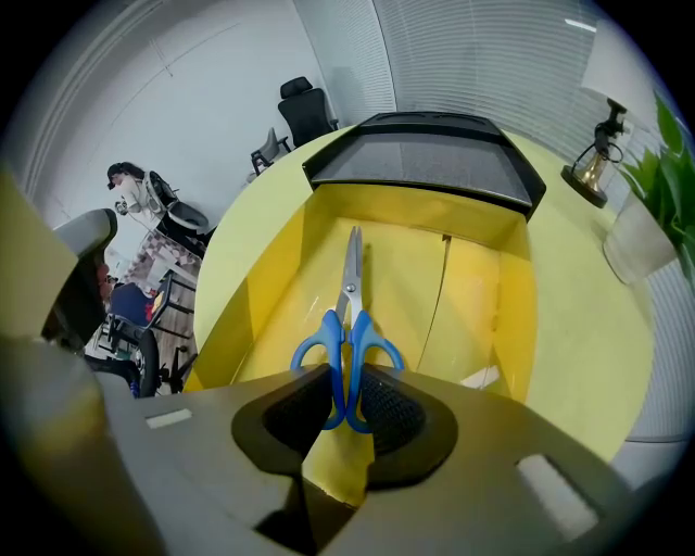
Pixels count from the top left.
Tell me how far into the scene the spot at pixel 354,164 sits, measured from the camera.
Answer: Roughly 146 millimeters.
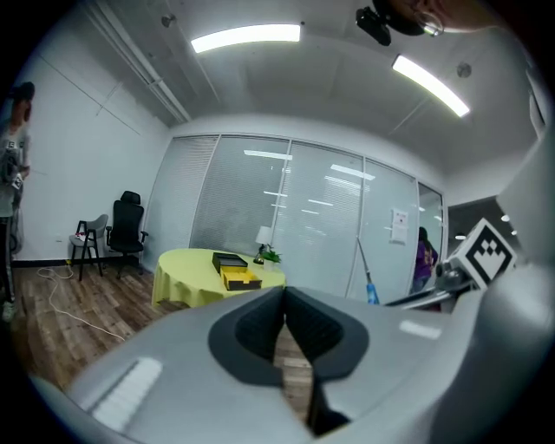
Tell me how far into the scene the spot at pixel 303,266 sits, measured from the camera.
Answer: Roughly 1525 millimeters.
